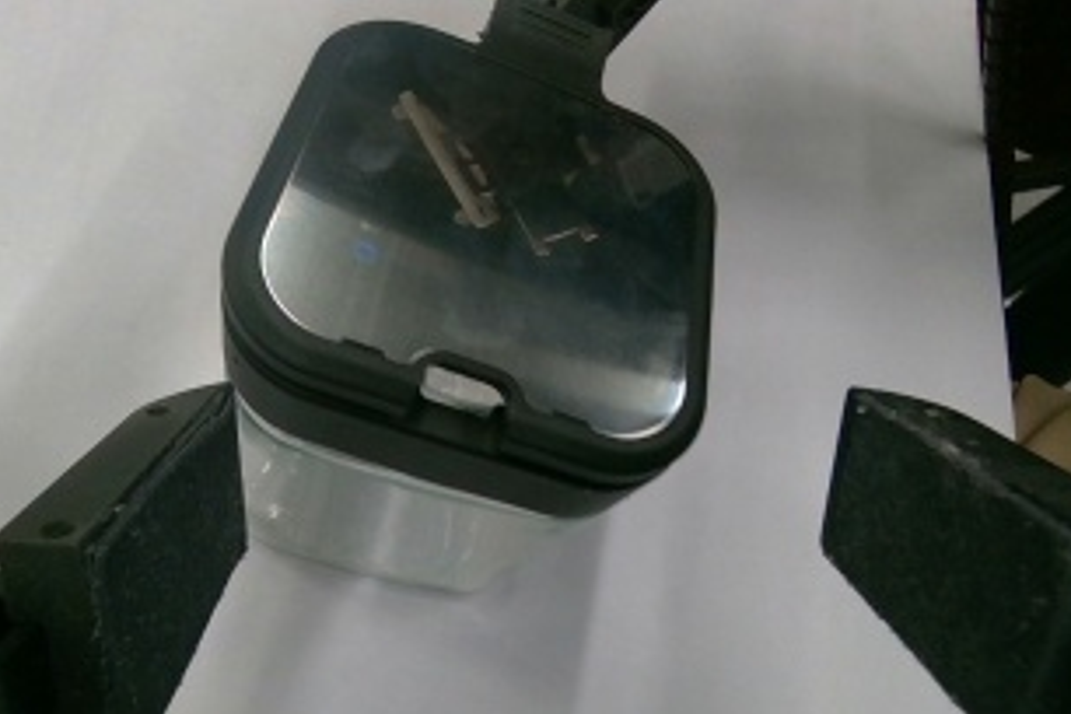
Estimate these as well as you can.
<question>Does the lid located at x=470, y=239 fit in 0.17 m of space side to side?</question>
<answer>Yes.</answer>
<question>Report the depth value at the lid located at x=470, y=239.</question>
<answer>117 mm.</answer>
